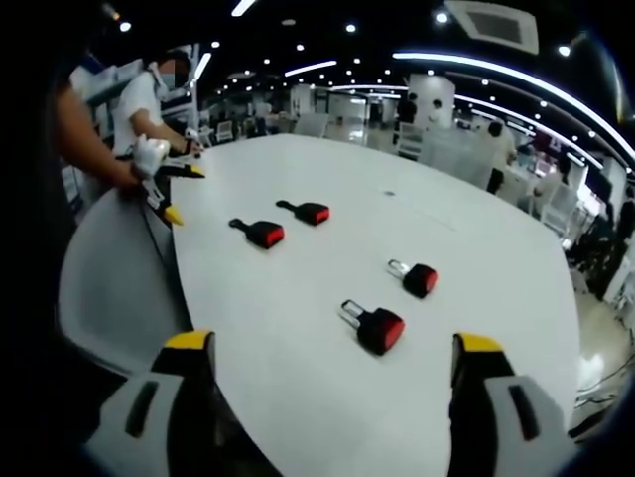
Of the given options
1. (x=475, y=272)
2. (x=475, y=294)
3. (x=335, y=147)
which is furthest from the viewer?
(x=335, y=147)

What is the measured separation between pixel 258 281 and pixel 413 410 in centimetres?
28.5

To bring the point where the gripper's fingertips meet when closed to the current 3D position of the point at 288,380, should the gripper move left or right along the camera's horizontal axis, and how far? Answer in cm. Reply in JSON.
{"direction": "left", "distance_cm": 4.4}

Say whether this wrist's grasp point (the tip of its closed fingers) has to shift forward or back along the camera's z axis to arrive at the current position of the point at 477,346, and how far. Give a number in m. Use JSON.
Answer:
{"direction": "back", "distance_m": 0.053}

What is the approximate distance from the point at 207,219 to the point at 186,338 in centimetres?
46.2

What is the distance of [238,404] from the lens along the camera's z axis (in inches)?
6.44

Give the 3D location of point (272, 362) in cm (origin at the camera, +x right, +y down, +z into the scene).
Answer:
(-6.1, 13.9, 21.3)

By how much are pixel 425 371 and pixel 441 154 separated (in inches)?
46.54

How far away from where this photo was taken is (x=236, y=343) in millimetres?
228

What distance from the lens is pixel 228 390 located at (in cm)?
17.6

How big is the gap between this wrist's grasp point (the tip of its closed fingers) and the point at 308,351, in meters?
0.13

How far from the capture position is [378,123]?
4.70 meters

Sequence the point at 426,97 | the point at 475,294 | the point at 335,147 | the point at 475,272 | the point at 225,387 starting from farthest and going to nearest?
the point at 426,97
the point at 335,147
the point at 475,272
the point at 475,294
the point at 225,387

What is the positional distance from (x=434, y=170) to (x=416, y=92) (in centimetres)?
472.7

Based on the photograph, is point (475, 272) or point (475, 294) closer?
point (475, 294)

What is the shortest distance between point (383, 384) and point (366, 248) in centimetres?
25.1

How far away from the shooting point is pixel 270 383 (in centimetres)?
19.2

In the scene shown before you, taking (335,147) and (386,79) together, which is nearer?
(335,147)

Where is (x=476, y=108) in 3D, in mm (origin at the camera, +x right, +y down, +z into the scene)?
(3744, -3300, 3306)

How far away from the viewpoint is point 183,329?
0.813ft

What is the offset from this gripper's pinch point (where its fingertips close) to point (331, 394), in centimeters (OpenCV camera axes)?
(0.4, 10.1, 6.0)

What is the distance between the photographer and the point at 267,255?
36.9 cm

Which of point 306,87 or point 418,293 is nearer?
point 418,293

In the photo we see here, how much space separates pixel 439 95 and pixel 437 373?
569.2 cm

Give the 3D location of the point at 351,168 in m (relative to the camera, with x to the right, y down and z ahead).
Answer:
(0.117, -0.318, 0.848)

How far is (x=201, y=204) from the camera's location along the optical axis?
0.55 m

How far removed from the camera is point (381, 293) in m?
0.31
